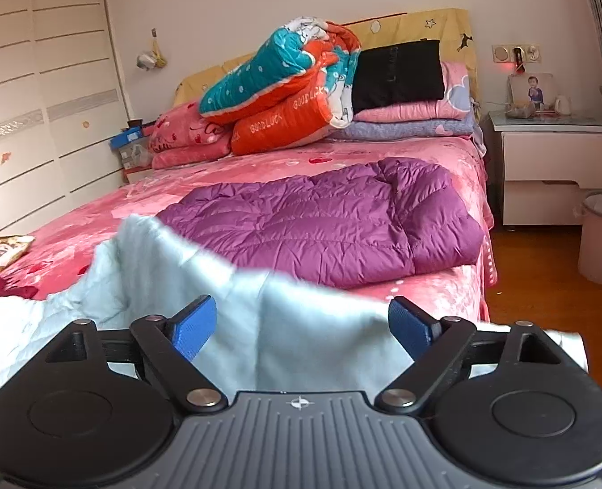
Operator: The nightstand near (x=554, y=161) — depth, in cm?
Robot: Around 95.1 cm
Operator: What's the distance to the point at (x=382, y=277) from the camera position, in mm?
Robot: Around 347 mm
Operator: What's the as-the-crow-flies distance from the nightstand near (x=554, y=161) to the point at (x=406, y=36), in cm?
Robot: Around 86.7 cm
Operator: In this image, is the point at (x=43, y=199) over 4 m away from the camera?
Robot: No
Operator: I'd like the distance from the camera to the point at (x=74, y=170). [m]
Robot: Around 2.172 m
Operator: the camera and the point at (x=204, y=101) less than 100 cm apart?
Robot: No
